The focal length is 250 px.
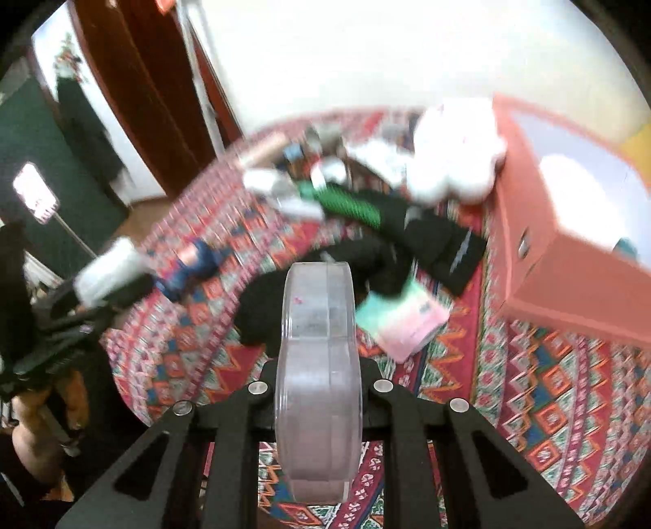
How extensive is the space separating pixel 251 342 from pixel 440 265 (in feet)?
0.701

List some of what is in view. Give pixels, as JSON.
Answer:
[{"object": "clear flat plastic case", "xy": [317, 366]}, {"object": "orange cardboard box", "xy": [570, 252]}]

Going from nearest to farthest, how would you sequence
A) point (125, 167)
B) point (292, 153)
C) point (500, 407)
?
1. point (500, 407)
2. point (292, 153)
3. point (125, 167)

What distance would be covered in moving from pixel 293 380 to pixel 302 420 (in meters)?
0.013

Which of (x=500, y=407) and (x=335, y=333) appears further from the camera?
(x=500, y=407)

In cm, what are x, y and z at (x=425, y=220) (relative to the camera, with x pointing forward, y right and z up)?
(27.0, 12.3, 6.7)

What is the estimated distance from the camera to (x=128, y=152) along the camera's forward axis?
1.279 m

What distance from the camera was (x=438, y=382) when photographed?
18.9 cm

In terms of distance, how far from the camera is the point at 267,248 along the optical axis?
33.4cm

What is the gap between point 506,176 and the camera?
228 mm

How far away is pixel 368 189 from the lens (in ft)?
1.100

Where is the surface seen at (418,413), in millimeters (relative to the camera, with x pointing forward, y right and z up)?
(63, 29, -41)

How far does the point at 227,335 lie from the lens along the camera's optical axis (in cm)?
27.1

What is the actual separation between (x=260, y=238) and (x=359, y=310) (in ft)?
0.608

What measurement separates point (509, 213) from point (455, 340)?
15.4 cm

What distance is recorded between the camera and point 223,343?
0.267 metres

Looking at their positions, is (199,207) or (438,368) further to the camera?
(199,207)

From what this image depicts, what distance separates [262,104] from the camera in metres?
0.759
